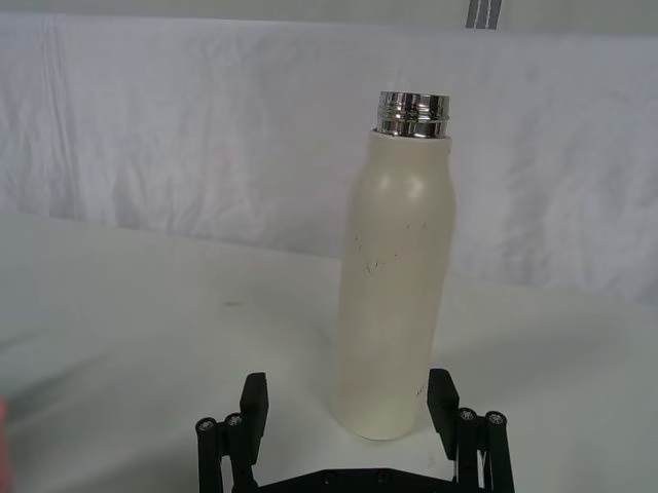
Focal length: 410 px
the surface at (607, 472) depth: 272 millimeters.
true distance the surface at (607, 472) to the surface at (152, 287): 476 millimeters.
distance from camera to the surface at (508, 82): 506 millimeters.
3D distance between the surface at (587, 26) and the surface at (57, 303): 823 millimeters.
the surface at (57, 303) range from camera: 445 millimeters.
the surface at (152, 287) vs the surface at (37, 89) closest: The surface at (152, 287).
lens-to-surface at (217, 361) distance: 366 millimeters.
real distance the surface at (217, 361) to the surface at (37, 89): 578 millimeters.
